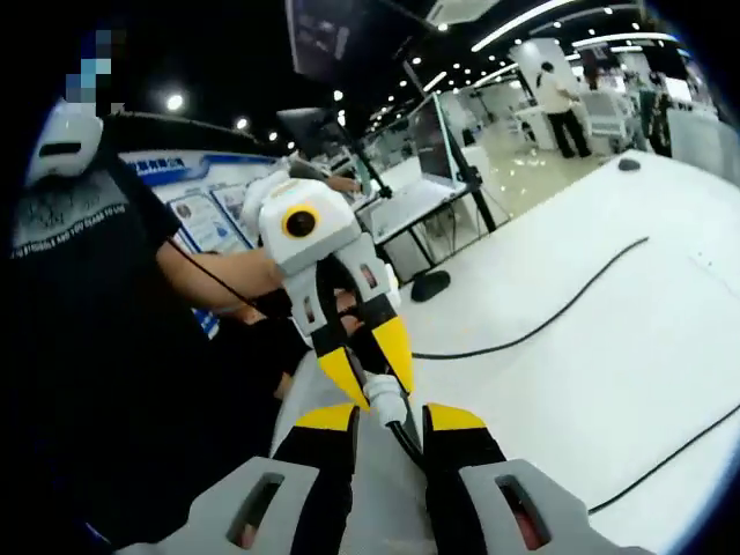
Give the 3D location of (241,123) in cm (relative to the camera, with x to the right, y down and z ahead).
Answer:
(-187.5, -221.8, 235.4)

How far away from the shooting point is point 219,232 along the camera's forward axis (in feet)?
5.784

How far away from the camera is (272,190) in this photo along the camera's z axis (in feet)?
0.575

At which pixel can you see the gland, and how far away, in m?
[387, 405], 0.125 m

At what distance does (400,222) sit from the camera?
589mm

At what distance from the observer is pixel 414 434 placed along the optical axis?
0.986 feet

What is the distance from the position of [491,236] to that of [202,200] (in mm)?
2284

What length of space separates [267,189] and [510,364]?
0.359 metres

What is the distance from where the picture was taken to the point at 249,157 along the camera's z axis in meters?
2.862

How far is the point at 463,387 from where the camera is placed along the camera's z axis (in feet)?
1.046

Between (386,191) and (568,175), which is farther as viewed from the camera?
(568,175)

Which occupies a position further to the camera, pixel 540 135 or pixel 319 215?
pixel 540 135

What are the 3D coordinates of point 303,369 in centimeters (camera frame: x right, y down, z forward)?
(-10.4, 11.1, 30.8)

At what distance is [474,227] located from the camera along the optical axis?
205.8 cm

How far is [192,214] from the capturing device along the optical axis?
150.4 cm

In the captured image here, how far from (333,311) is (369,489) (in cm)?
23.1

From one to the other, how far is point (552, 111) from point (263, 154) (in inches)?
170.47

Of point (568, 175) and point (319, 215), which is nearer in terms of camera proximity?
point (319, 215)

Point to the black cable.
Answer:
(407, 442)
